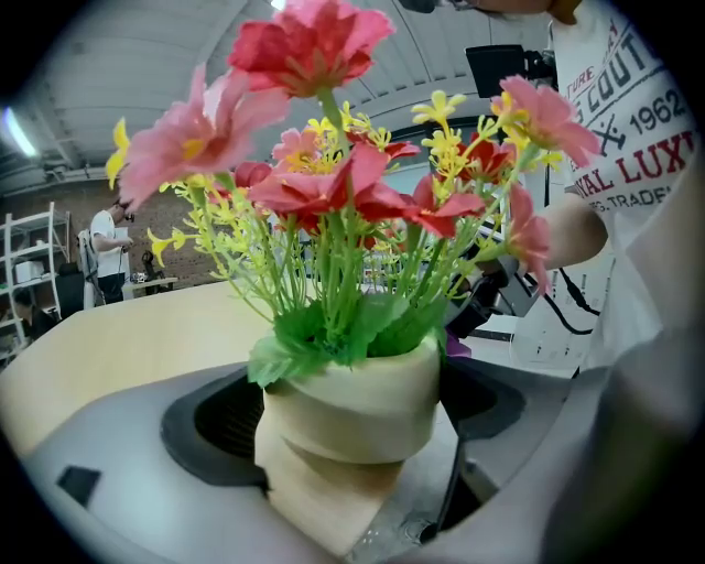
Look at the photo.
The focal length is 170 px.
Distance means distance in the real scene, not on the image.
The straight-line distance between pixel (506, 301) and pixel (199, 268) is 395.6cm.
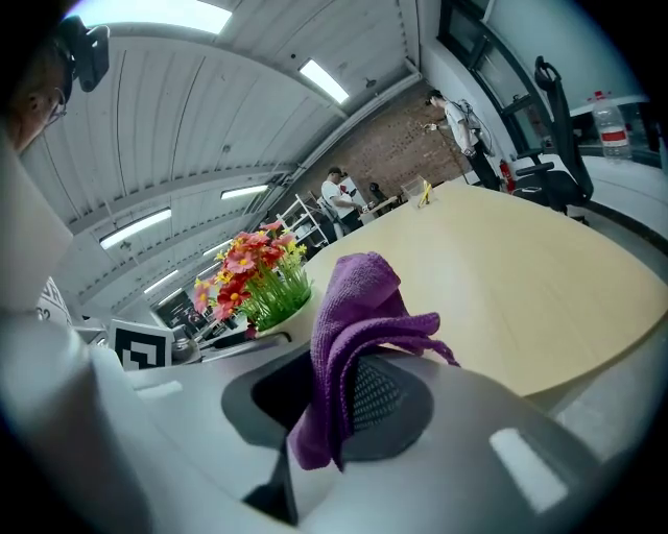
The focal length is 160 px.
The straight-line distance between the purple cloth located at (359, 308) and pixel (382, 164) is 394.8cm.
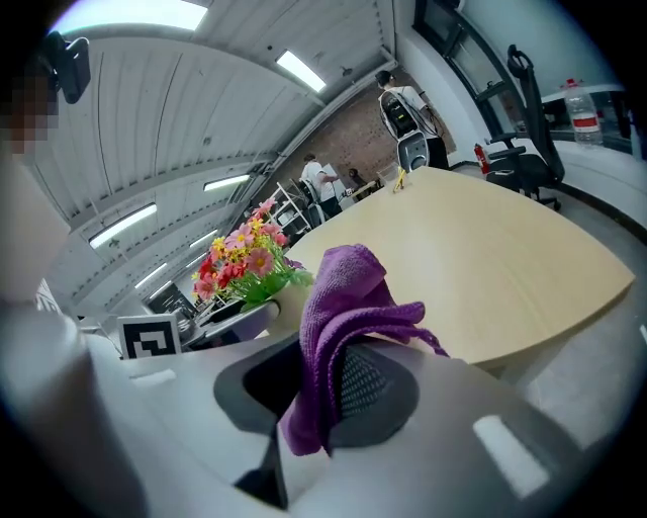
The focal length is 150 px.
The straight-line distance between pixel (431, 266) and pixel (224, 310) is 32.2cm.
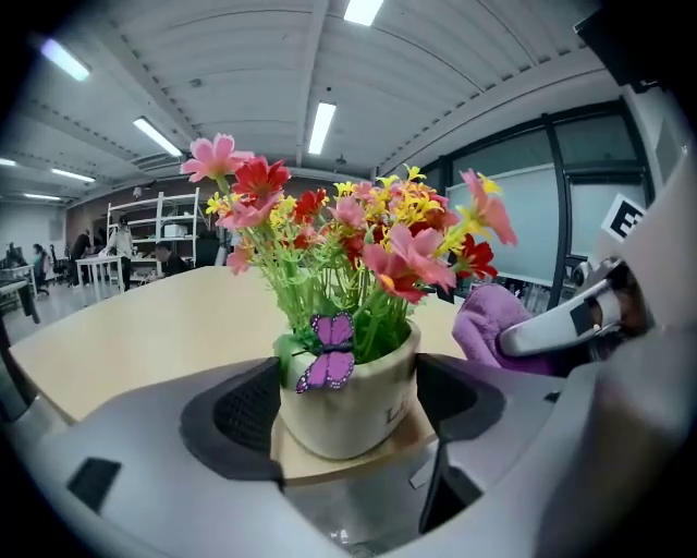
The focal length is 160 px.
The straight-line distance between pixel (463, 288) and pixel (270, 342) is 245.2cm.
